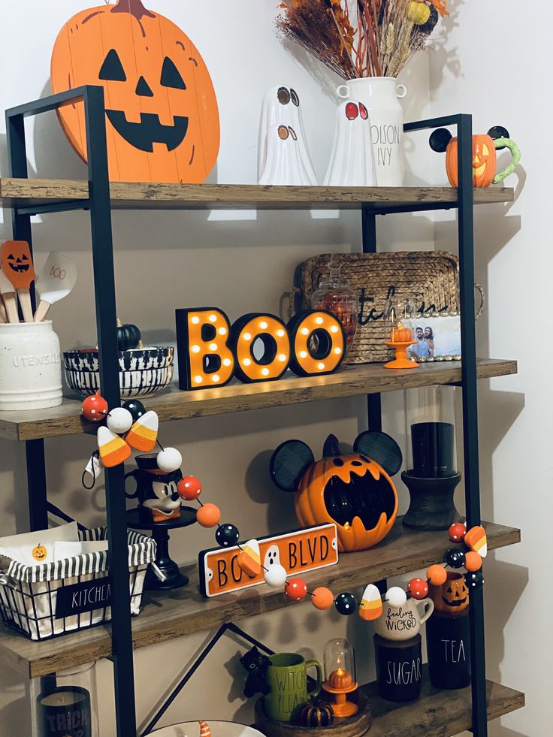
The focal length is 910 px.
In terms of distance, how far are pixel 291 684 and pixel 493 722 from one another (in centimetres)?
66

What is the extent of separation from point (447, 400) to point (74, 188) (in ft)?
3.42

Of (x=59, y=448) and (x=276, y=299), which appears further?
(x=276, y=299)

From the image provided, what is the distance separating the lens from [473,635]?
196 centimetres

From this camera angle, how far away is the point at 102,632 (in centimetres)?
144

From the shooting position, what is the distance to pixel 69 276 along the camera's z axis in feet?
4.98

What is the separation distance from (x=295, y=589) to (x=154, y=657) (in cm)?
45

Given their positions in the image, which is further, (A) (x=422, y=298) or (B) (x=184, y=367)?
(A) (x=422, y=298)

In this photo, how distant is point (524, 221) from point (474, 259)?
0.53ft

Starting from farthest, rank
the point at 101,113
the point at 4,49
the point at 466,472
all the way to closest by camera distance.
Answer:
the point at 466,472 > the point at 4,49 > the point at 101,113

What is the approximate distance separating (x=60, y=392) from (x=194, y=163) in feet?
1.76

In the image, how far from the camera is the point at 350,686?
1899 mm

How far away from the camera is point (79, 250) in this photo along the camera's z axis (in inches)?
68.1

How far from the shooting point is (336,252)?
7.06ft

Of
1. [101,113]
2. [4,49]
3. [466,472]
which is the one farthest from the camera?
[466,472]

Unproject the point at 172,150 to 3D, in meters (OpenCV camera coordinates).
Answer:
(-0.19, -0.41, 1.70)

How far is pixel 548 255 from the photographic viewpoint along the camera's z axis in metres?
2.06

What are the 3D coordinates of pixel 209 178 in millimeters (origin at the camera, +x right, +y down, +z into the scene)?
(-140, -395, 1892)

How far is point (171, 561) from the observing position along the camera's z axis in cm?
169

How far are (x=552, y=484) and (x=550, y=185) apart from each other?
0.68 meters

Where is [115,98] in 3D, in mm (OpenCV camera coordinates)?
(-287, -480, 1620)

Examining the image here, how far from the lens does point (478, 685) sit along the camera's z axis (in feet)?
6.39

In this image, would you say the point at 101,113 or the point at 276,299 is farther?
the point at 276,299
